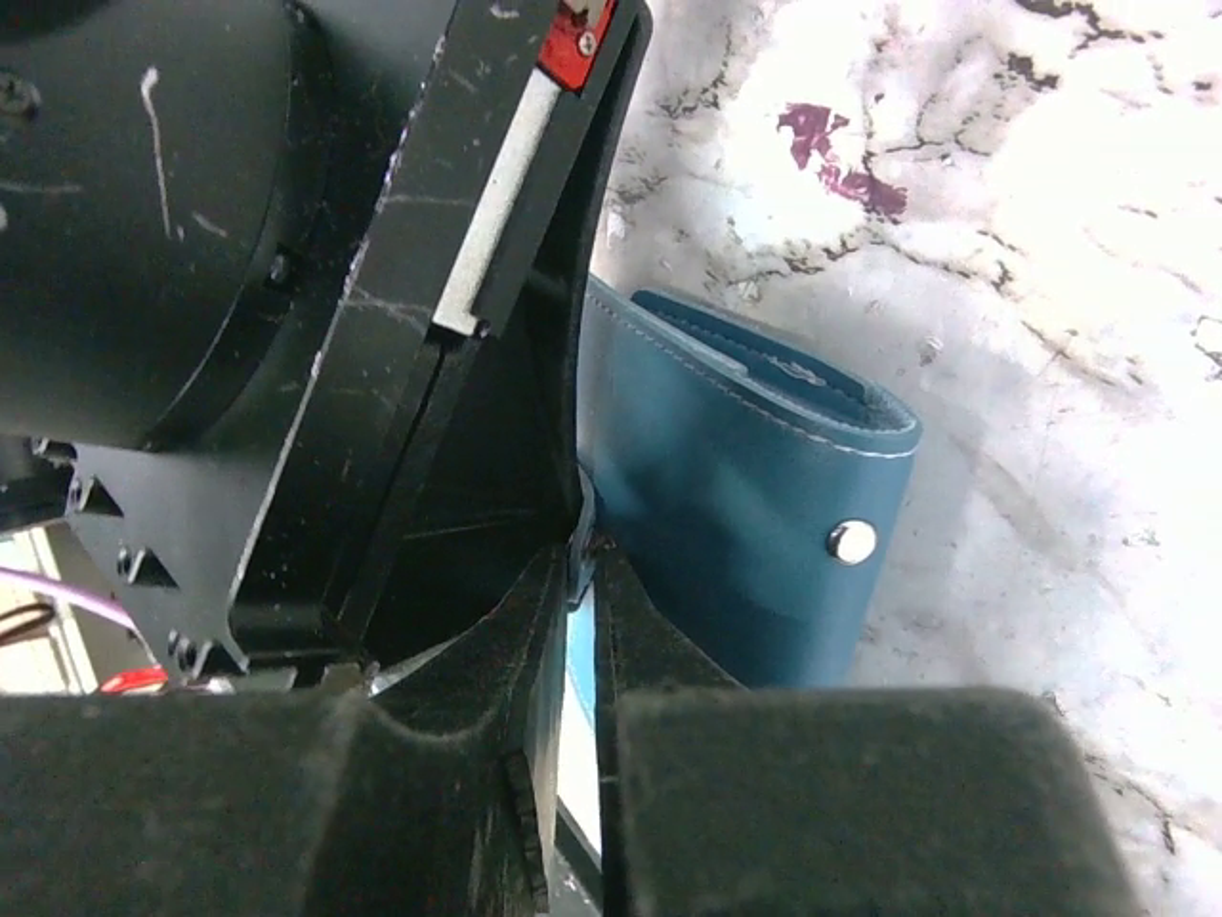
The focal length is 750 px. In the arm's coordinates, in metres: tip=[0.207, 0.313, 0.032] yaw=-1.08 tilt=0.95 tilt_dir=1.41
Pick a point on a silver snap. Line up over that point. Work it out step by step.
Silver snap: pixel (854, 539)
Where the gripper would land: (587, 562)
Error right in the picture ≈ 0.055 m
Error up in the picture ≈ 0.023 m
Picture right, in the arm's axes = (cos(yaw), sin(yaw)) = (cos(-1.08), sin(-1.08)) = (0.471, -0.882)
Picture up, in the arm's axes = (-sin(yaw), cos(yaw)) = (0.882, 0.471)
Move = error right × picture right + error up × picture up = 0.055 × (0.471, -0.882) + 0.023 × (0.882, 0.471) = (0.046, -0.038) m
Goal = tip + move = (0.207, 0.313) + (0.046, -0.038) = (0.253, 0.275) m
Distance to move = √(0.046² + (-0.038)²) = 0.060 m
Already lined up (within 0.02 m)? 0.060 ≥ 0.02, so no
